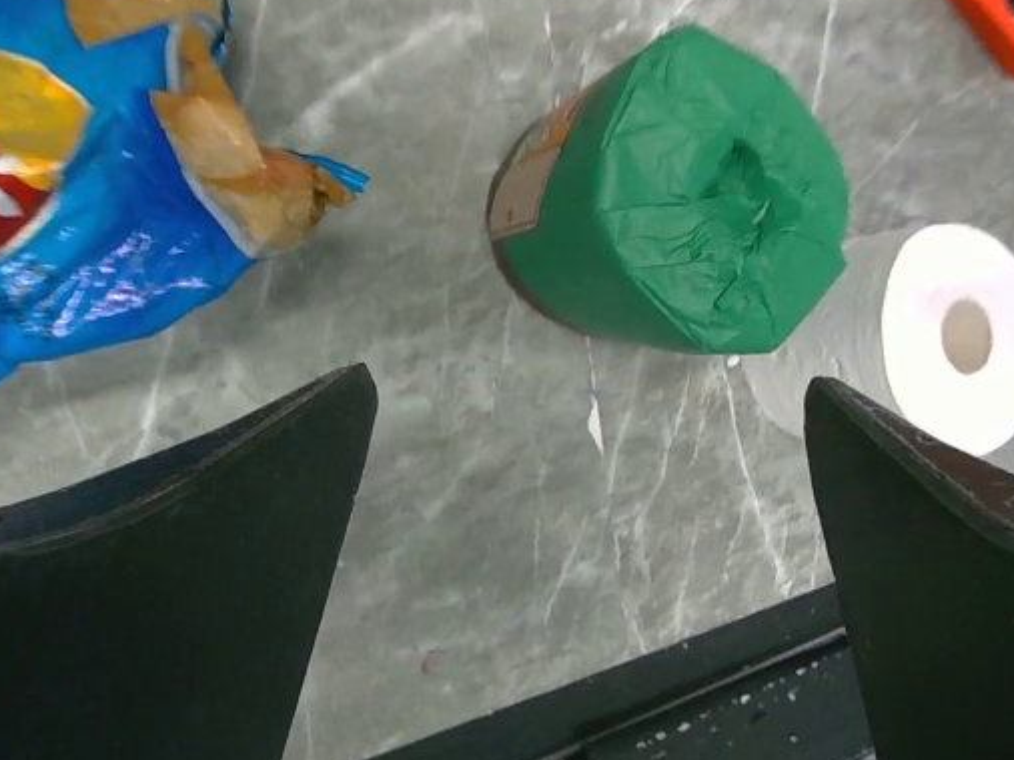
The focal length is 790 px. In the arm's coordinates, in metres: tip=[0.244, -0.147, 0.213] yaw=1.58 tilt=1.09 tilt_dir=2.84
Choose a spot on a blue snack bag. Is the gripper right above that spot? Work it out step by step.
Blue snack bag: pixel (131, 195)
Where the gripper would land: (357, 387)
Error right in the picture ≈ -0.082 m
Error up in the picture ≈ 0.051 m
Picture right, in the arm's axes = (cos(yaw), sin(yaw)) = (cos(1.58), sin(1.58)) = (-0.009, 1.000)
Picture up, in the arm's axes = (-sin(yaw), cos(yaw)) = (-1.000, -0.009)
Move = error right · picture right + error up · picture up = -0.082 · (-0.009, 1.000) + 0.051 · (-1.000, -0.009) = (-0.050, -0.082) m
Target = tip + move = (0.244, -0.147) + (-0.050, -0.082) = (0.194, -0.229) m
Distance to move = √((-0.050)² + (-0.082)²) = 0.096 m
Lined up (within 0.02 m)? 0.096 ≥ 0.02, so no
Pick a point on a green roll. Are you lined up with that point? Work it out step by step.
Green roll: pixel (670, 211)
Where the gripper would land: (357, 387)
Error right in the picture ≈ 0.076 m
Error up in the picture ≈ 0.060 m
Picture right, in the arm's axes = (cos(yaw), sin(yaw)) = (cos(1.58), sin(1.58)) = (-0.009, 1.000)
Picture up, in the arm's axes = (-sin(yaw), cos(yaw)) = (-1.000, -0.009)
Move = error right · picture right + error up · picture up = 0.076 · (-0.009, 1.000) + 0.060 · (-1.000, -0.009) = (-0.061, 0.075) m
Target = tip + move = (0.244, -0.147) + (-0.061, 0.075) = (0.183, -0.072) m
Distance to move = √((-0.061)² + 0.075²) = 0.097 m
Lined up (within 0.02 m)? 0.097 ≥ 0.02, so no
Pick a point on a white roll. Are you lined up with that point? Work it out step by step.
White roll: pixel (928, 319)
Where the gripper would land: (357, 387)
Error right in the picture ≈ 0.223 m
Error up in the picture ≈ 0.032 m
Picture right, in the arm's axes = (cos(yaw), sin(yaw)) = (cos(1.58), sin(1.58)) = (-0.009, 1.000)
Picture up, in the arm's axes = (-sin(yaw), cos(yaw)) = (-1.000, -0.009)
Move = error right · picture right + error up · picture up = 0.223 · (-0.009, 1.000) + 0.032 · (-1.000, -0.009) = (-0.034, 0.223) m
Target = tip + move = (0.244, -0.147) + (-0.034, 0.223) = (0.210, 0.076) m
Distance to move = √((-0.034)² + 0.223²) = 0.226 m
Lined up (within 0.02 m)? 0.226 ≥ 0.02, so no
